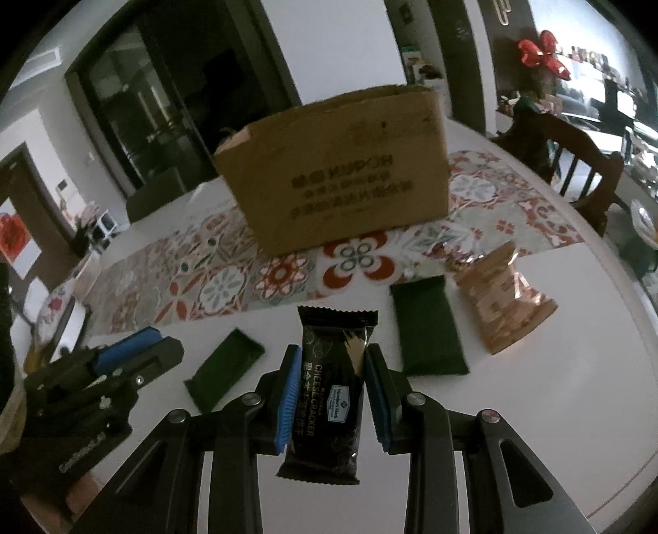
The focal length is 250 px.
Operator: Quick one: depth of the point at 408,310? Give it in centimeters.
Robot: 20.5
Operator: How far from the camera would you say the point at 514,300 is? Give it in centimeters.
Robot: 15.3
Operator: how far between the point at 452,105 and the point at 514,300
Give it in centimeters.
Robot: 369.4
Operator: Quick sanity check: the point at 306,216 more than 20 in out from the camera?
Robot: Nope
